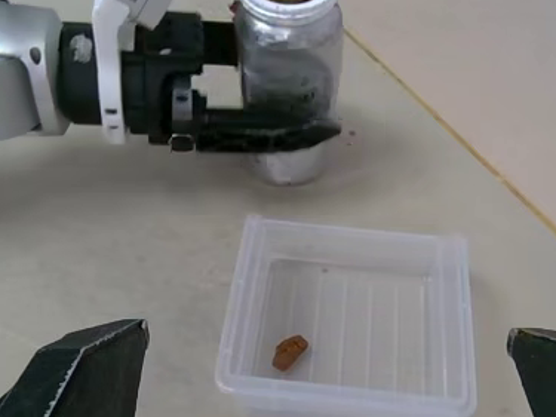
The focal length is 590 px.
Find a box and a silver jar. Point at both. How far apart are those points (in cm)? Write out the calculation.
Box: pixel (377, 300), depth ≈ 30.4 cm
Silver jar: pixel (288, 18), depth ≈ 28.1 cm
Difference in the image plane ≈ 14.4 cm
Depth difference = 30.4 - 28.1 = 2.3 cm
Distance = sqrt(difference in the image plane^2 + depth difference^2) = sqrt(14.4^2 + 2.3^2) = 14.6 cm
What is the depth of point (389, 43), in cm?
42.2
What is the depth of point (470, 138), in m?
0.369
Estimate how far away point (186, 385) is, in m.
0.276
